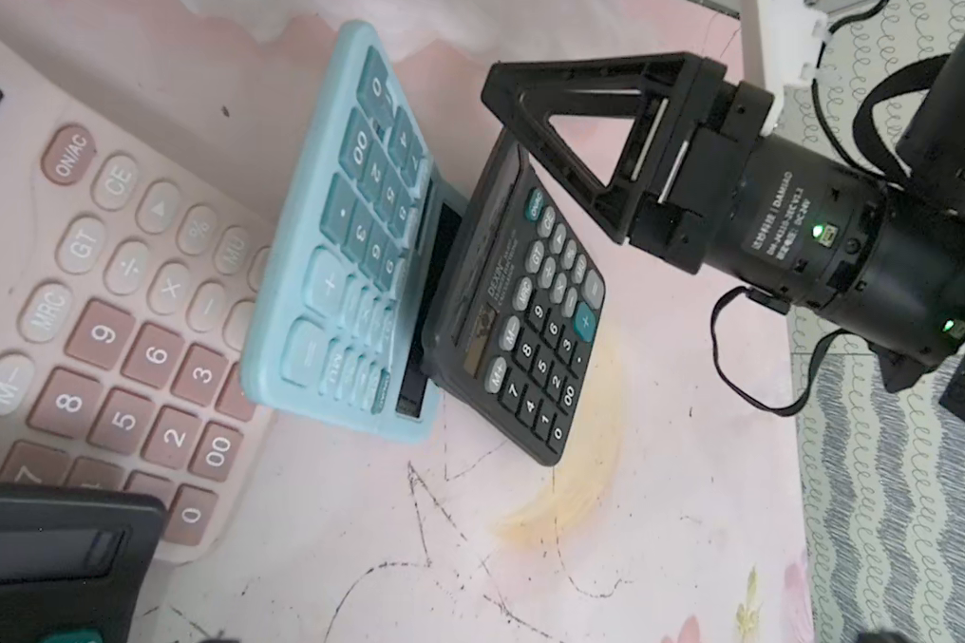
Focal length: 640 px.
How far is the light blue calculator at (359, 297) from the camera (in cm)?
22.1
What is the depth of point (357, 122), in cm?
20.3
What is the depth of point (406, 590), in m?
0.306
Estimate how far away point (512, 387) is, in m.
0.316
